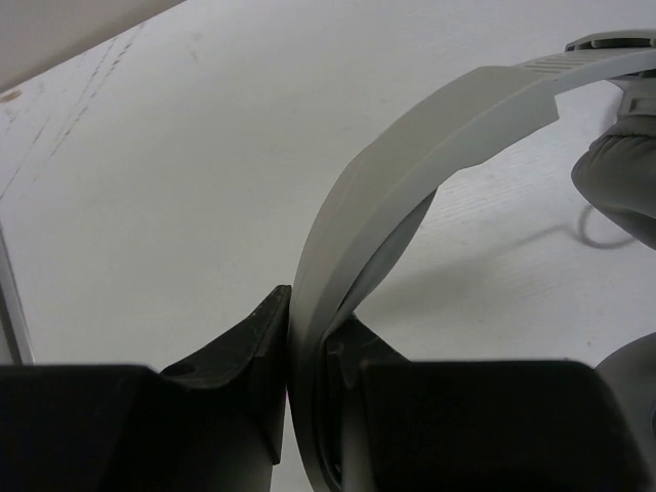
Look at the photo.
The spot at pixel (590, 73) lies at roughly 0.09 m from the camera.
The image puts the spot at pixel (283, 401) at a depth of 0.11 m.
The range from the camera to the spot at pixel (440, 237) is 0.38 m.
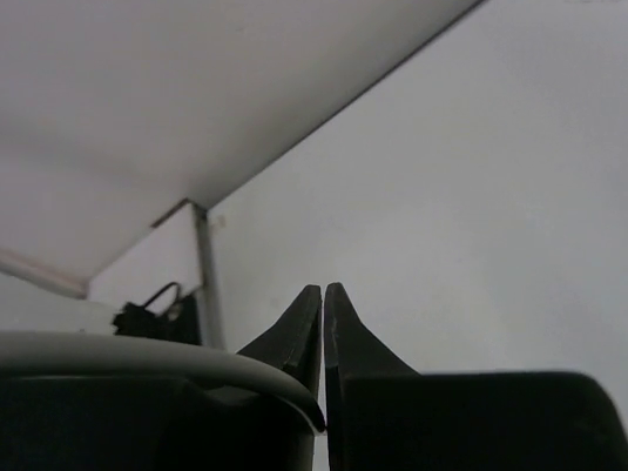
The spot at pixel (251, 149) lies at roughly 0.82 m from the camera.
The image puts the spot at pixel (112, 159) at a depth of 0.76 m.
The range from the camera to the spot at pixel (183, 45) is 0.66 m.
